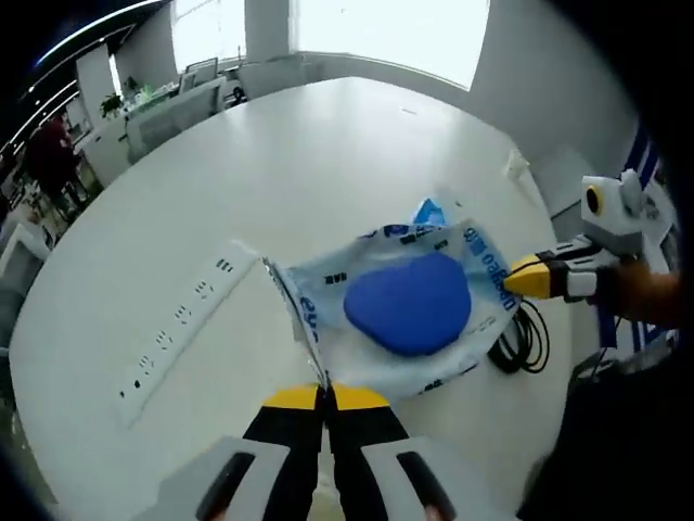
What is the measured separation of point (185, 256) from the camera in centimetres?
29.3

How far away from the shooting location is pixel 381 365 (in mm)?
127

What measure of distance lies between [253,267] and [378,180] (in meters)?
0.27

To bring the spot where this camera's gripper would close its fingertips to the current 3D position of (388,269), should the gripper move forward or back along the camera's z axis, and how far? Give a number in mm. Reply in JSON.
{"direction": "forward", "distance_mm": 36}

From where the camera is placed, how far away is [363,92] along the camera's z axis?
765 mm

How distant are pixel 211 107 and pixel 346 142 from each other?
626 millimetres

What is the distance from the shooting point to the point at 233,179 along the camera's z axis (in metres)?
0.39

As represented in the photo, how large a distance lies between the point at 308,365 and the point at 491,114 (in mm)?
2238

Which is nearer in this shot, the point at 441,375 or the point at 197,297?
the point at 441,375

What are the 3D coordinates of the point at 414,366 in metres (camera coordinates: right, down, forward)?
(0.048, 0.055, 0.128)

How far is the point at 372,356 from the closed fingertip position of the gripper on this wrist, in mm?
24

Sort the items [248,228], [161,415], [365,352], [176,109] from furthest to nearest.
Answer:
1. [176,109]
2. [248,228]
3. [161,415]
4. [365,352]

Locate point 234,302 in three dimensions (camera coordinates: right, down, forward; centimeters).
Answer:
(-12.5, 3.2, 26.2)

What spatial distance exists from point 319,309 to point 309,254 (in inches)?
6.74

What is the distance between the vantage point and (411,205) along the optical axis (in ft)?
1.20

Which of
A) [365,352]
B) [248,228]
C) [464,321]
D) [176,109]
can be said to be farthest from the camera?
[176,109]

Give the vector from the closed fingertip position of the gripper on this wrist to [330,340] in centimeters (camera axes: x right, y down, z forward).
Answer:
(-0.1, -1.3, 0.6)

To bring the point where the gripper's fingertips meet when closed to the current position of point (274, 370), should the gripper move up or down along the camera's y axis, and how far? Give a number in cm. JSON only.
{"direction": "down", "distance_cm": 5.0}

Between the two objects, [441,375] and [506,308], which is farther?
[506,308]

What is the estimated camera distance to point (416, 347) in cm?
13.0

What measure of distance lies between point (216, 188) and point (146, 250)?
175mm

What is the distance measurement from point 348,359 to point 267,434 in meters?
0.07

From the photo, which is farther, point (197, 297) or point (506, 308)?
point (197, 297)

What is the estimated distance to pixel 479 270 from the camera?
18.2 cm

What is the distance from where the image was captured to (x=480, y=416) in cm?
19.8

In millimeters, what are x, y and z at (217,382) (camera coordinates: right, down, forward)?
(-132, 118, 211)

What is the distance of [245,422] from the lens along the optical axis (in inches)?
7.56
